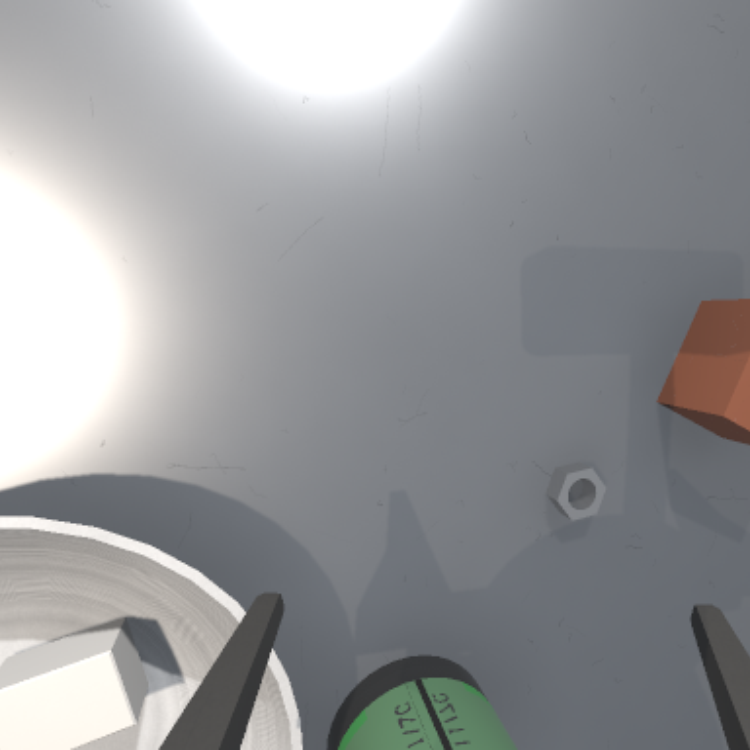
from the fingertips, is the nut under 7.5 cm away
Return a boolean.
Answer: False
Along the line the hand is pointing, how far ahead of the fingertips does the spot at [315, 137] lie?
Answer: 12 cm
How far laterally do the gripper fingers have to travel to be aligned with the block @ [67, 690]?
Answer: Left 11 cm
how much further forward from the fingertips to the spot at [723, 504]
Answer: 12 cm
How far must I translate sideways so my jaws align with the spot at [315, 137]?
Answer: Left 6 cm
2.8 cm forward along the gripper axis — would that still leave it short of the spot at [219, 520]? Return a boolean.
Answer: True
